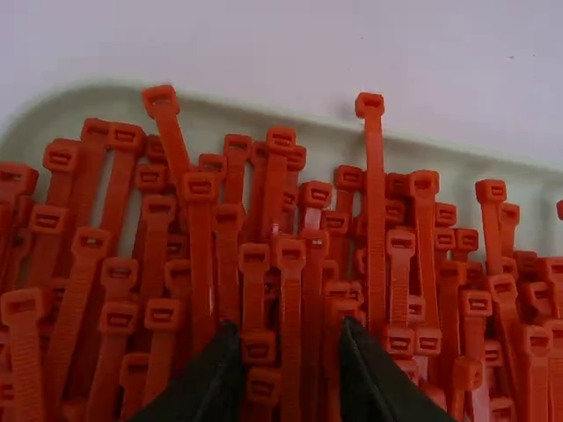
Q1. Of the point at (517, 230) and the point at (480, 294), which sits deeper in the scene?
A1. I think the point at (517, 230).

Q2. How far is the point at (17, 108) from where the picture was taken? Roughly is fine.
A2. Roughly 110 millimeters.

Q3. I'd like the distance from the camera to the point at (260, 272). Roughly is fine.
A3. 99 millimeters from the camera.

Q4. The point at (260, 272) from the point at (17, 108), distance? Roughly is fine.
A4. Approximately 95 millimeters.

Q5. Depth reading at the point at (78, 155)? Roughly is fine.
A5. It's 100 millimeters away.

